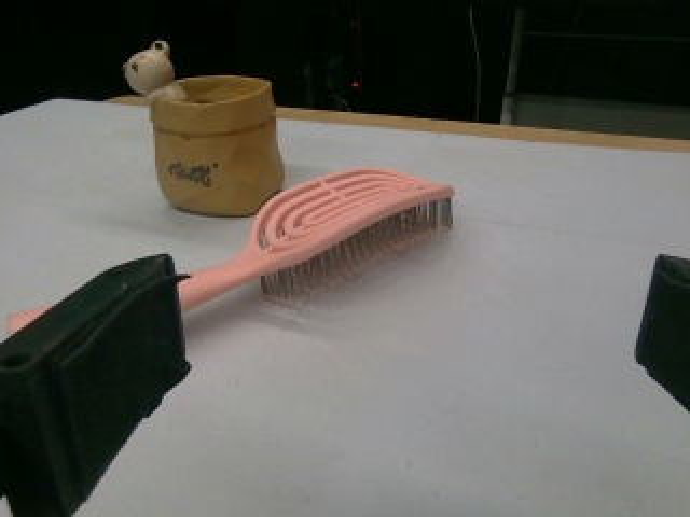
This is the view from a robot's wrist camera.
Suppose the photo fades out column by column, beginning on the right. Is the tan pouch-shaped holder located at (216, 143) gone before the middle of the picture?
Answer: No.
Where would the tan pouch-shaped holder located at (216, 143) land, bottom or top, once the image is given a quarter-turn clockwise?
Answer: Top.
